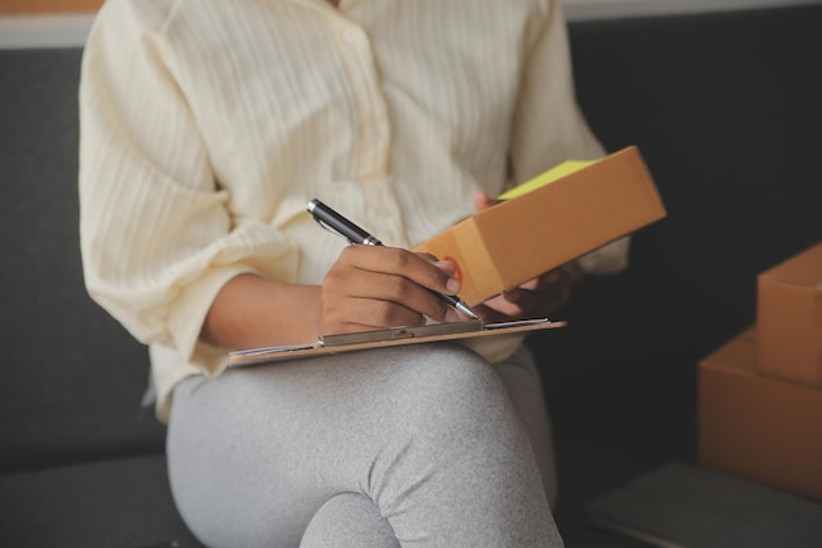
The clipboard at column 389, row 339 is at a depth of 3.7 ft.
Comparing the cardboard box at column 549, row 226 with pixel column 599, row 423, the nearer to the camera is the cardboard box at column 549, row 226.
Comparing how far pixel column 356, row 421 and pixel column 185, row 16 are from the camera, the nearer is pixel column 356, row 421.
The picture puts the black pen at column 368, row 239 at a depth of 4.0 ft.
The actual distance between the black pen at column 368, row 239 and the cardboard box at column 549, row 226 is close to 0.4 ft.
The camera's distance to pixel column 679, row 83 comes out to 5.5 ft.
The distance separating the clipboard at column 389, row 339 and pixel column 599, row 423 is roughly 1.8 ft.
